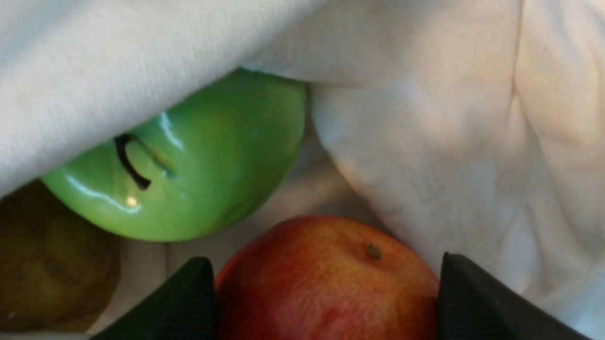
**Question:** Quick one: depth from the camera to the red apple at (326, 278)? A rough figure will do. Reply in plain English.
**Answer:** The z-distance from the camera to the red apple at (326, 278) is 0.11 m.

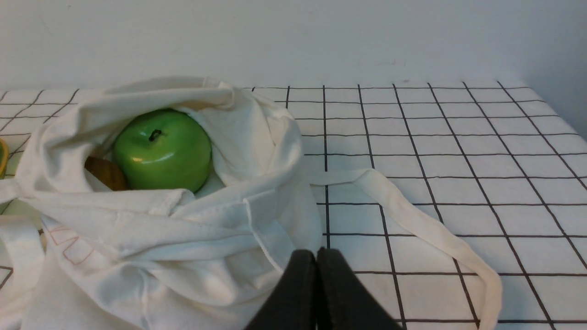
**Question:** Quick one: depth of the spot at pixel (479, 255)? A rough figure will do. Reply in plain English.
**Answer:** The z-distance from the camera to the spot at pixel (479, 255) is 0.33 m.

